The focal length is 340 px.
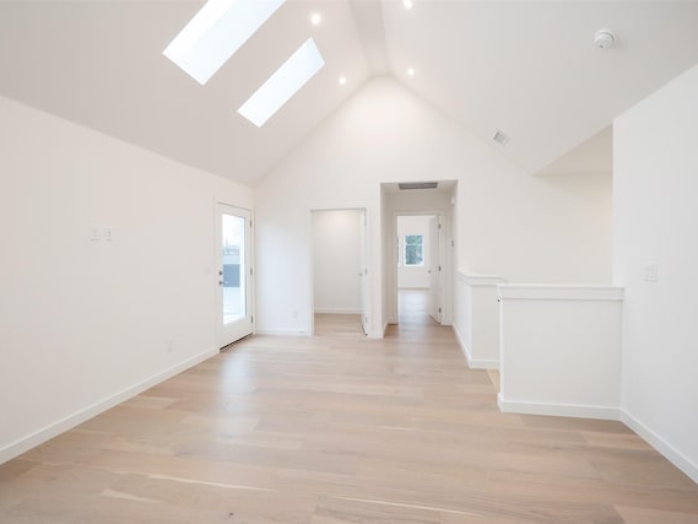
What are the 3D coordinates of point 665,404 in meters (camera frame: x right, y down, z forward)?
(1.99, 0.90, 2.18)

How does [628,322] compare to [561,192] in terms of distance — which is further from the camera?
[561,192]

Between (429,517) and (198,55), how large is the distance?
154 inches

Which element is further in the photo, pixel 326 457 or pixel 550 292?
pixel 550 292

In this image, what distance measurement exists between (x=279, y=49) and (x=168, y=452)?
369 centimetres

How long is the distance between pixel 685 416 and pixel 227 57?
14.2ft

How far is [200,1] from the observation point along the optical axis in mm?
2515

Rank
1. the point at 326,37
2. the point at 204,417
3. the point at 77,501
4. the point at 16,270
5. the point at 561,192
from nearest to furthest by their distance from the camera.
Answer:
the point at 77,501 → the point at 16,270 → the point at 204,417 → the point at 326,37 → the point at 561,192

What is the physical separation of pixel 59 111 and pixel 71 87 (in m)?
0.21

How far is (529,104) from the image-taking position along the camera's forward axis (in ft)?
10.9

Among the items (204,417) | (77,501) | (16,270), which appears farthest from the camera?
(204,417)

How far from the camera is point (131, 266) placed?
3.16 m

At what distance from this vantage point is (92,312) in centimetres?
276

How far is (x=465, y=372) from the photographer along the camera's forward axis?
12.3 ft

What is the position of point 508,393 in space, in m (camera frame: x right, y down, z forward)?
(1.30, 1.07, 2.81)

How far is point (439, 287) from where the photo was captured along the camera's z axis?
650cm

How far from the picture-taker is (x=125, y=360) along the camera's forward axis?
10.1 feet

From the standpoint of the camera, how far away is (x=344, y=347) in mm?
4762

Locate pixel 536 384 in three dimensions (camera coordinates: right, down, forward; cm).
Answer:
(151, 98, 277)

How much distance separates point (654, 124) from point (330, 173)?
12.7 ft

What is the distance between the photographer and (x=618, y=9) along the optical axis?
1.96 meters

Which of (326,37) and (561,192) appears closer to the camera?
(326,37)

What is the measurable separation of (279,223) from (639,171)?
438 centimetres
